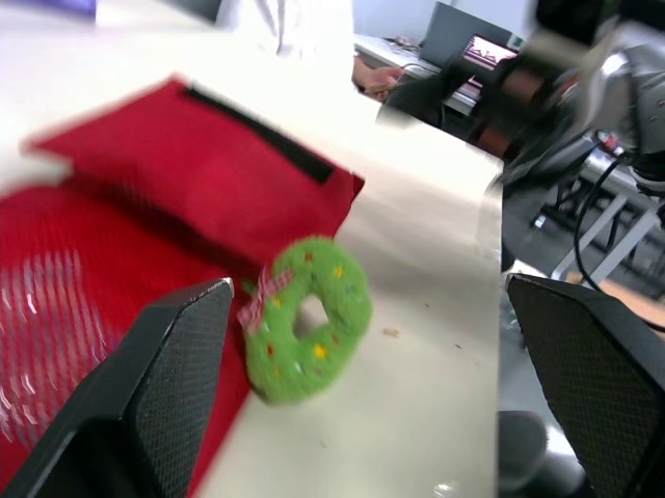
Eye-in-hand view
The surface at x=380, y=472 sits 176 millimetres from the camera.
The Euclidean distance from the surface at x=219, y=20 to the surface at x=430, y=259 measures 636 millimetres.
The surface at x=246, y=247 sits 211 millimetres from the camera.
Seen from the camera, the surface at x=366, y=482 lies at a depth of 170 millimetres.
